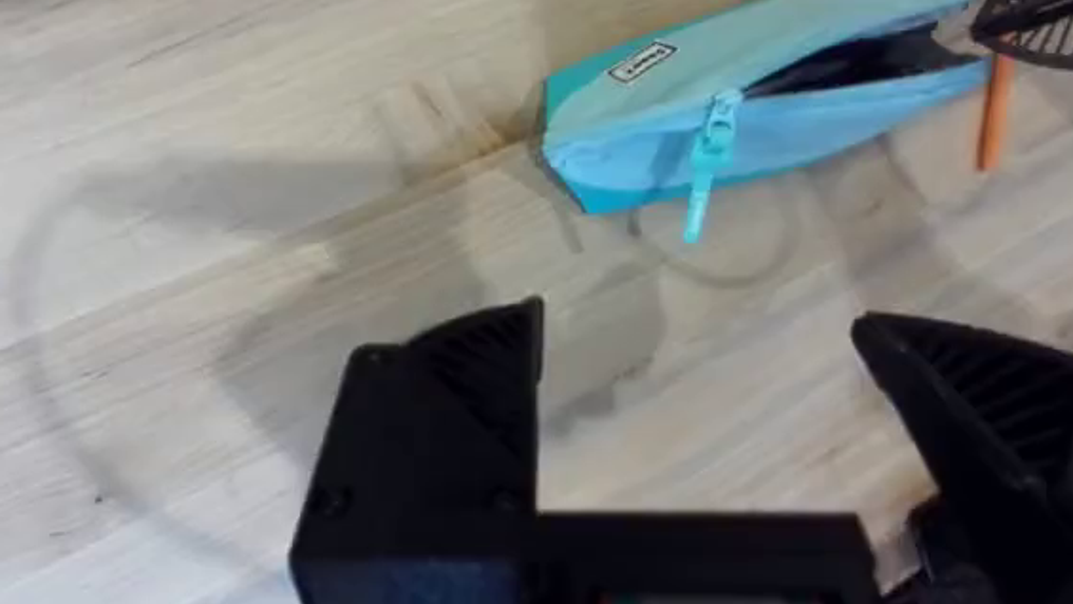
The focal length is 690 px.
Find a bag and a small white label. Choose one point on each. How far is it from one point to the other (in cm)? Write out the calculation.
Bag: at (743, 94), depth ≈ 29.7 cm
Small white label: at (633, 67), depth ≈ 33.0 cm
Offset in the image plane ≈ 4.8 cm
Depth offset = 33.0 − 29.7 = 3.3 cm
Total distance = √(offset in the image plane² + depth offset²) = √(4.8² + 3.3²) = 5.8 cm
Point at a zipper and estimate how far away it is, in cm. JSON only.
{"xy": [713, 145], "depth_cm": 29.9}
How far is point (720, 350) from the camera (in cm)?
40.5
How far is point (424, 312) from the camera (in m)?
0.35
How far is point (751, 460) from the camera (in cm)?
41.4
